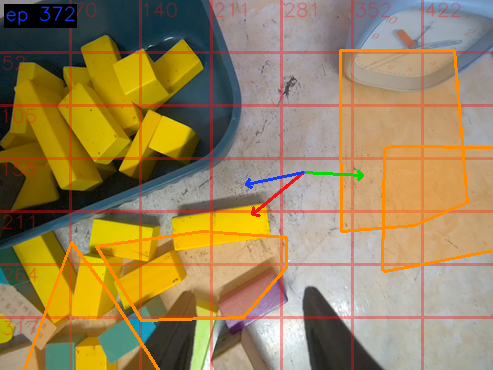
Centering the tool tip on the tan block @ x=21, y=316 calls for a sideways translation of 0.21 meters left.
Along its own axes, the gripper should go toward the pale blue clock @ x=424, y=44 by 0.14 meters right and 0.10 meters up.
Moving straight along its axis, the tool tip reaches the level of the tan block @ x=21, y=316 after 0.07 meters.
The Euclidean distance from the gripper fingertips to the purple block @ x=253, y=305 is 0.11 meters.
